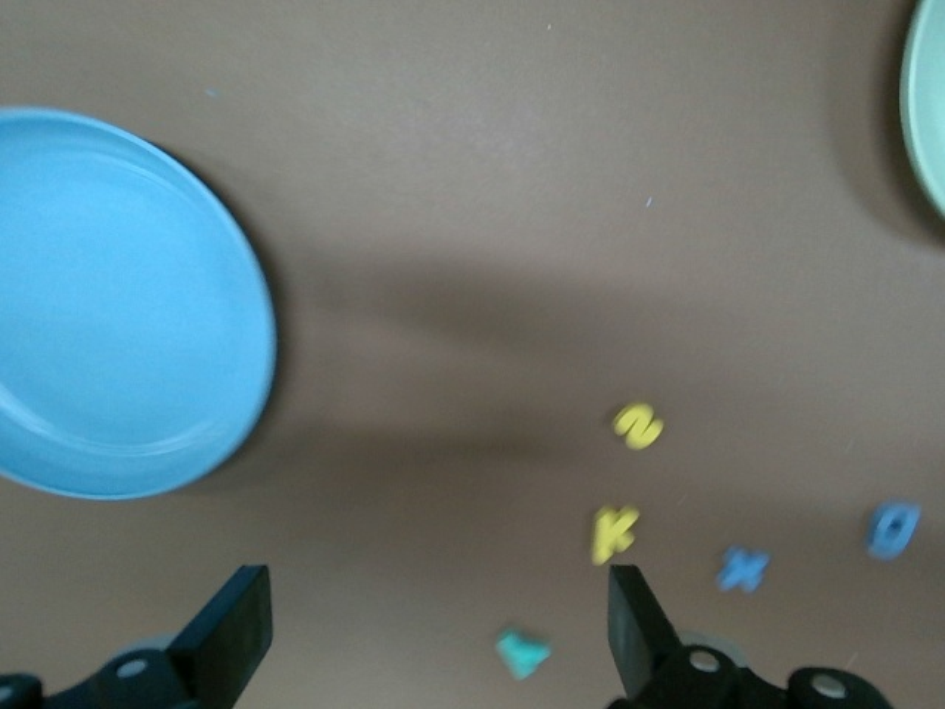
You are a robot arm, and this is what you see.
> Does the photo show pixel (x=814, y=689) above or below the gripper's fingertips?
below
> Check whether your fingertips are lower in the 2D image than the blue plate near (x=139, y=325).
yes
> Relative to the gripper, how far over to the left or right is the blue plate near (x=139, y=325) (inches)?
left 6.8
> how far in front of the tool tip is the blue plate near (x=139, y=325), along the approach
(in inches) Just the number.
5.8
